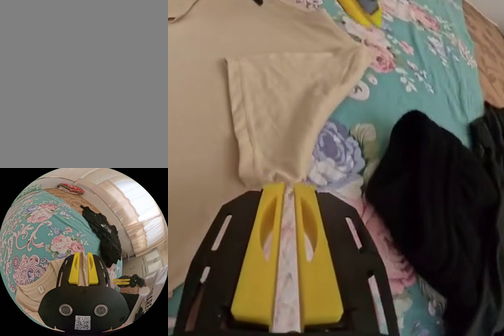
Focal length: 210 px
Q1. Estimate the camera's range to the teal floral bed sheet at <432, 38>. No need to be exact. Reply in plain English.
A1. The teal floral bed sheet at <432, 38> sits about 0.54 meters away.

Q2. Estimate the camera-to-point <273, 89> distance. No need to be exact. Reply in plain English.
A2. That's 0.27 meters.

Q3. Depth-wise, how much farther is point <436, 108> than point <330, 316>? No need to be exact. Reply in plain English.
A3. Point <436, 108> is 0.35 meters farther back.

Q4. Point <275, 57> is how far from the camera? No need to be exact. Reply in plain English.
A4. Its depth is about 0.29 meters.

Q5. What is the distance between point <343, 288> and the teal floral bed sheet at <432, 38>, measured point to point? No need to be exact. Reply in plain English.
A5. Roughly 0.69 meters.

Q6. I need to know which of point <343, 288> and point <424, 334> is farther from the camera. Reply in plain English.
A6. The more distant is point <424, 334>.

